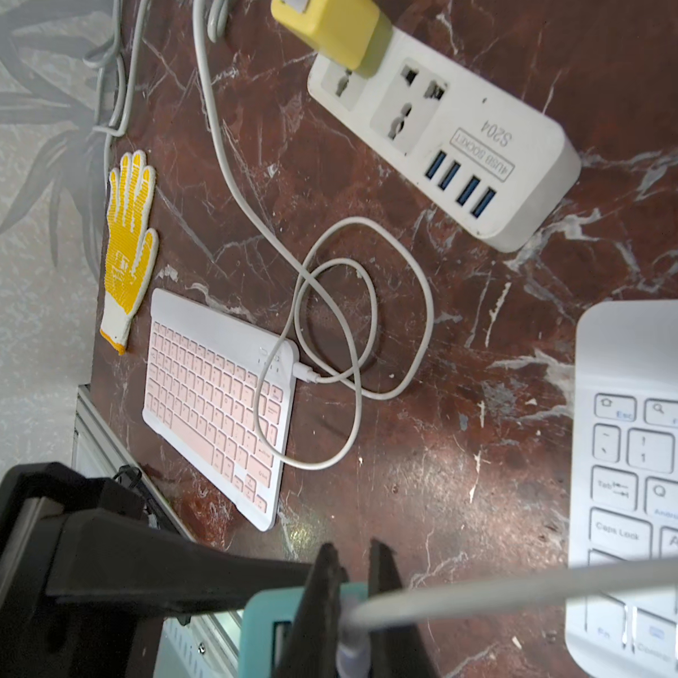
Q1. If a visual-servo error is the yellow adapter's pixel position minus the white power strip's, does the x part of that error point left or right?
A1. left

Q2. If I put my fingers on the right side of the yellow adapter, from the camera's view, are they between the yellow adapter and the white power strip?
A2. yes

